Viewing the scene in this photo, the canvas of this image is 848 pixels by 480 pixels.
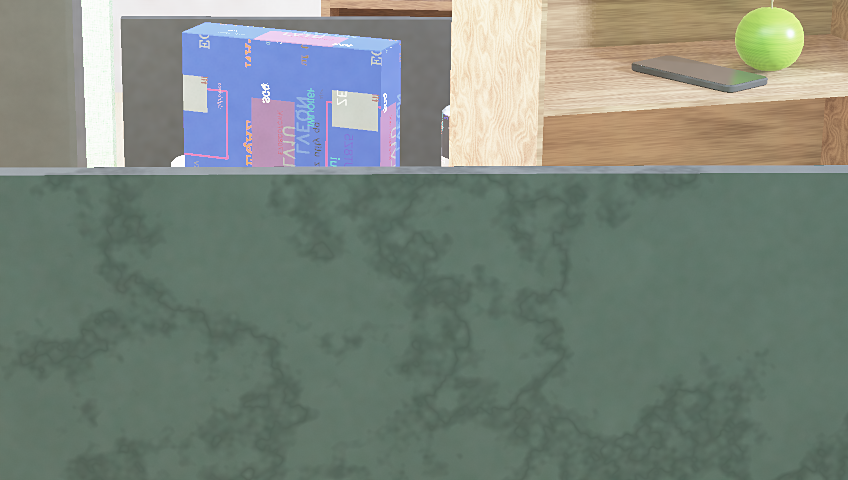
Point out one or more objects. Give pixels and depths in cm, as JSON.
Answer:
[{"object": "phone", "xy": [699, 74], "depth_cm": 219.6}]

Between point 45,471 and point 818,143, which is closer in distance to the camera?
point 45,471

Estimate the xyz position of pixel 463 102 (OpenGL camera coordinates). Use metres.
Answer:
(0.043, 0.150, -2.275)

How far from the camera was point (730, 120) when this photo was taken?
7.999ft

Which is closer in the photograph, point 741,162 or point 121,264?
point 121,264

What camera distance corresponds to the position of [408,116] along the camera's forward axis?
289.8 centimetres

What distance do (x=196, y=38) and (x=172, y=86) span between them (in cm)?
81.7

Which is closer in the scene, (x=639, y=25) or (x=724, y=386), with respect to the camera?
(x=724, y=386)

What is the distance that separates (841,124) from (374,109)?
2.258 ft

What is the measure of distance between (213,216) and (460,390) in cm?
21.8

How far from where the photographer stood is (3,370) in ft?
4.804

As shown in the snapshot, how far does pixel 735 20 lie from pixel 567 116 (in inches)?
8.99

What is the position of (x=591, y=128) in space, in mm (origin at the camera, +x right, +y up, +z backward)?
(191, 127, -2383)

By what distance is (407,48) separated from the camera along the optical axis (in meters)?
2.868

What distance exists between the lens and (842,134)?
243.9 centimetres

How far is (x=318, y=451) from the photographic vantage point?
1.500 m

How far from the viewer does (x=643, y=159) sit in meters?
2.416

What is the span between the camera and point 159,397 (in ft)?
4.851
